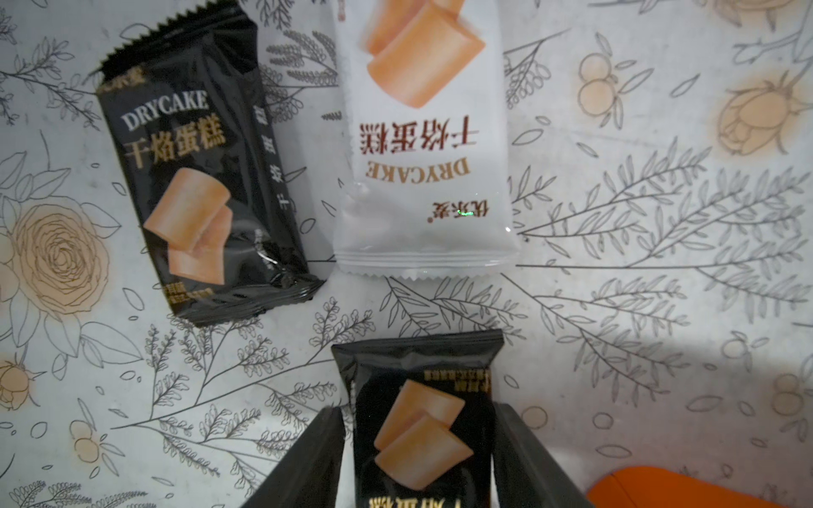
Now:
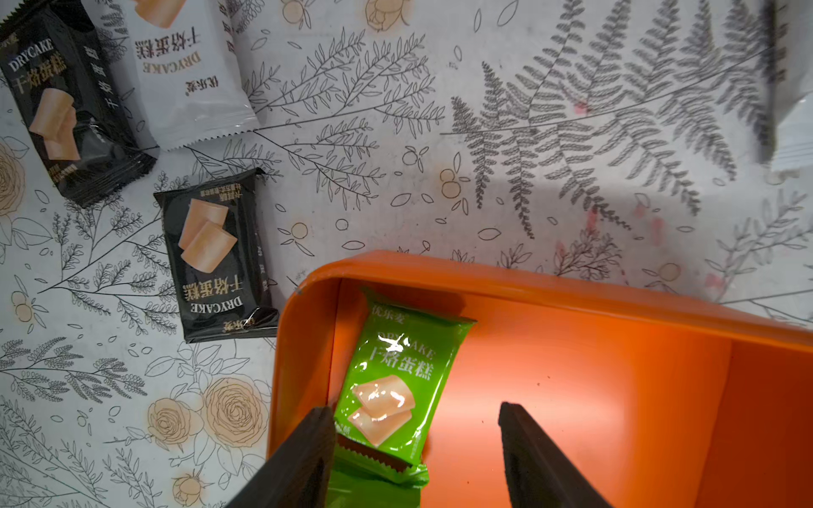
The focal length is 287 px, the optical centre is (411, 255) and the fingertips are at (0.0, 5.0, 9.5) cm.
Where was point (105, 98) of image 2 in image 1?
[277, 194]
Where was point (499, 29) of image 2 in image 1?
out of view
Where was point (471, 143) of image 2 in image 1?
out of view
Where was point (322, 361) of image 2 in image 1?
out of view
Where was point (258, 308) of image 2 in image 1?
out of view
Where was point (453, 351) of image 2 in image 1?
out of view
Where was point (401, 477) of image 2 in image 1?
out of view
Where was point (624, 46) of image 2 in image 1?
out of view
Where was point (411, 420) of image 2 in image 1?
out of view
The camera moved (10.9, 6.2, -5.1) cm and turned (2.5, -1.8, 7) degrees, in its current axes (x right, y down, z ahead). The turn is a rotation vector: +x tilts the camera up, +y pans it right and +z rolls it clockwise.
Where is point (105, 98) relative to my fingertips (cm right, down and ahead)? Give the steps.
Same point in image 1: (277, 194)
Lens distortion: small
With the camera's turn undone = (277, 194) rotated by (-2.5, 1.8, -7) degrees = (283, 224)
Parallax in x = 283 - 105 = 178 px
Pixels from centre = 283 - 411 = -128 px
Depth = (focal length × move right - pixels from centre × move ahead) / parallax = (287 × 10.9 - (-128) × (-5.1)) / 178 = (3128.3 - 652.8) / 178 = 2475.5 / 178 = 13.9 cm
Right of the camera ≈ -14.9 cm
Down from the camera ≈ -7.2 cm
From the fingertips = (right, down, depth) - fingertips = (-14.9, -7.2, 13.9) - (0.0, 5.0, 9.5) = (-14.9, -12.2, 4.4) cm
Is that point where the fingertips would close? no
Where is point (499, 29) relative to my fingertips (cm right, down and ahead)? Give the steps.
Same point in image 1: out of view, so can't triangulate
Depth by eye ≈ 12.9 cm
Right of the camera ≈ 3.9 cm
Down from the camera ≈ -9.5 cm
From the fingertips = (right, down, depth) - fingertips = (3.9, -9.5, 12.9) - (0.0, 5.0, 9.5) = (3.9, -14.5, 3.4) cm
Is that point where the fingertips would close? no
